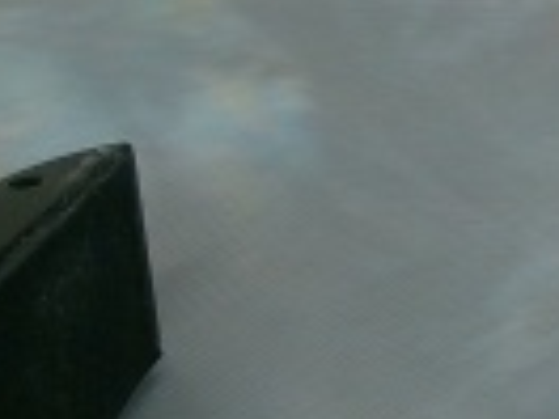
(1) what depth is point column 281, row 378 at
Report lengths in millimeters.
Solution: 117 millimeters
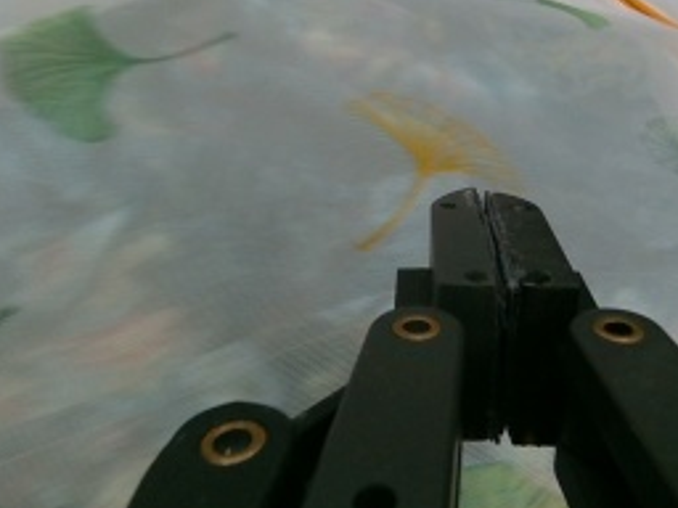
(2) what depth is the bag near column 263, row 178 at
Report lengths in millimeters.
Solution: 179 millimeters
